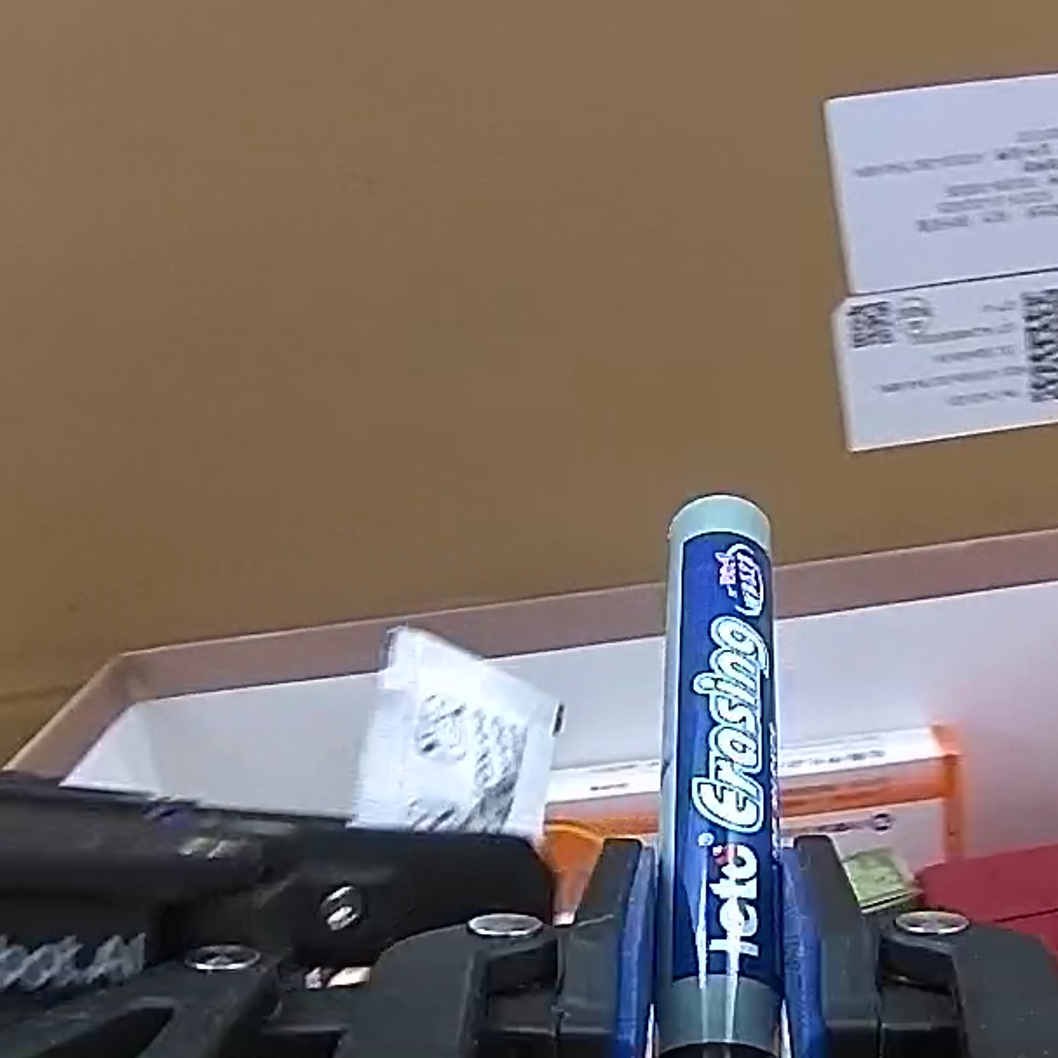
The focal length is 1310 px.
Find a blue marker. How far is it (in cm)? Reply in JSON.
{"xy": [720, 902], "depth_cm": 12.7}
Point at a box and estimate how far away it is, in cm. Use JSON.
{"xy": [140, 44], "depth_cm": 29.6}
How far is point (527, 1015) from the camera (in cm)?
9.5
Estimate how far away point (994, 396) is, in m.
0.335
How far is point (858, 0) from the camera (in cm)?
30.1
